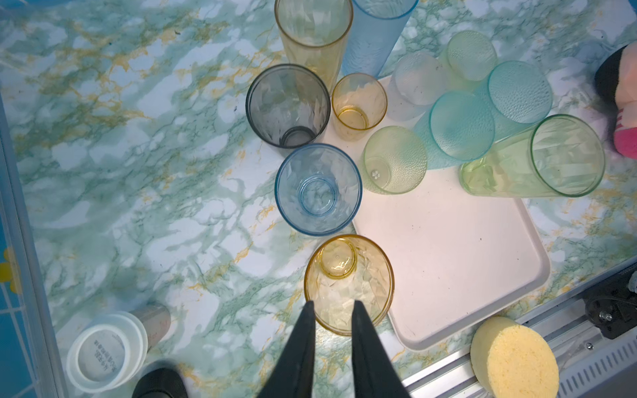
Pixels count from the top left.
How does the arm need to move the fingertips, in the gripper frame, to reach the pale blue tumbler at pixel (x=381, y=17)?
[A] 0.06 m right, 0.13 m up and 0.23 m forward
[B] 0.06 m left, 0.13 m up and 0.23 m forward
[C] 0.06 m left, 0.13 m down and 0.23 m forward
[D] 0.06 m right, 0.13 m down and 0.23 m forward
[A]

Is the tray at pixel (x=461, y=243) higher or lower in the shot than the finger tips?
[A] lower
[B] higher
[B]

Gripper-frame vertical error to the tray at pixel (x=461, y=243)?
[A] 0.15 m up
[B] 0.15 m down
[B]

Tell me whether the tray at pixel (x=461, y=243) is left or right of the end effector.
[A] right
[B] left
[A]

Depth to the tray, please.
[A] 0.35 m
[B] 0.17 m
[A]

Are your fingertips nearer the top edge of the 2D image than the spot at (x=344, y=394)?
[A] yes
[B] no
[A]

